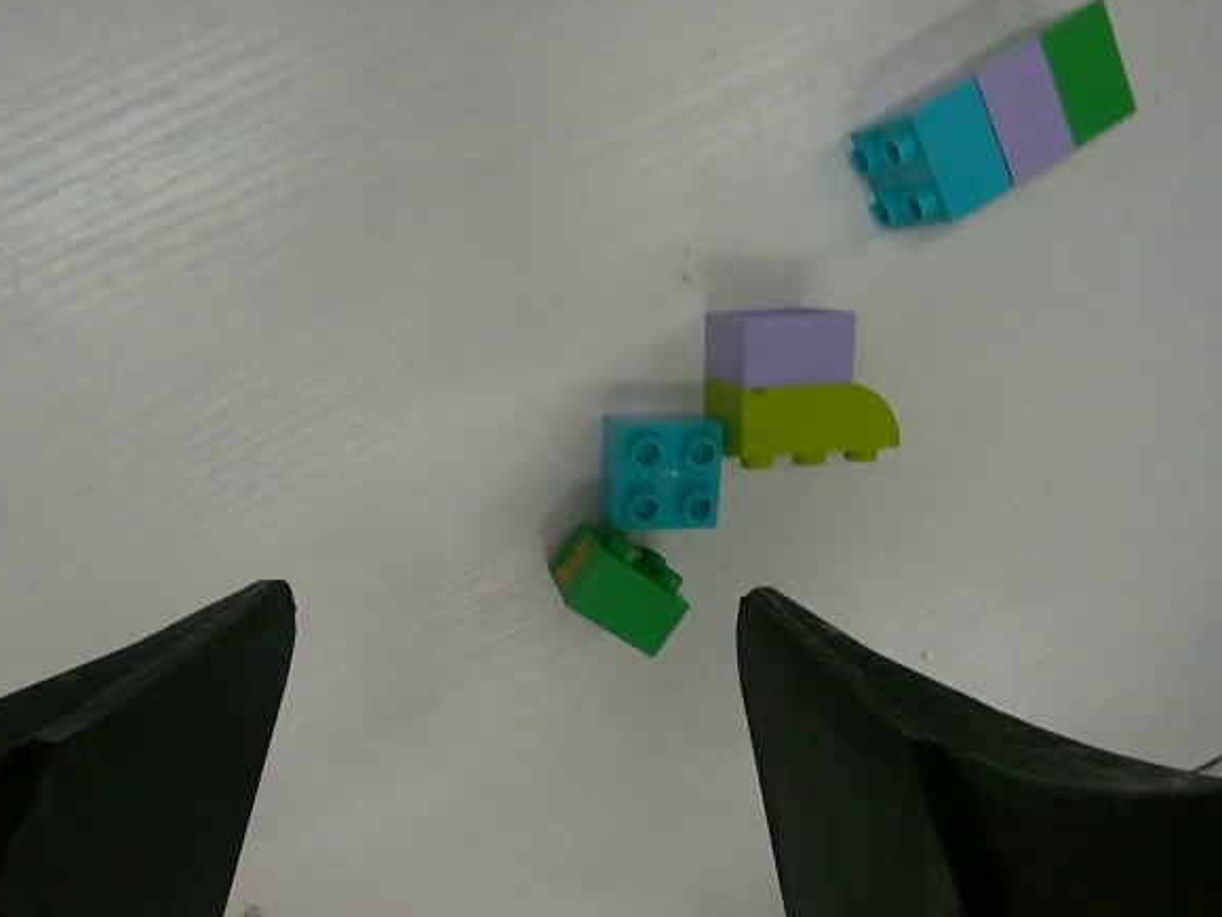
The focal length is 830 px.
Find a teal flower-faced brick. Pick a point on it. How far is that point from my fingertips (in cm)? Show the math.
Where the fingertips would meet: pixel (508, 602), depth ≈ 14.9 cm
Teal flower-faced brick: pixel (934, 167), depth ≈ 21.2 cm
Ahead = object depth − fingertip depth = 21.2 − 14.9 = 6.3 cm
Right of the fingertips ≈ 10.9 cm
Down from the fingertips ≈ -10.6 cm
Distance = √(ahead² + right² + down²) = √(6.3² + 10.9² + (-10.6)²) = 16.5 cm
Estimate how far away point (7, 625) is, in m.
0.237
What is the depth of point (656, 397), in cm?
24.9
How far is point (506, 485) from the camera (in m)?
0.249
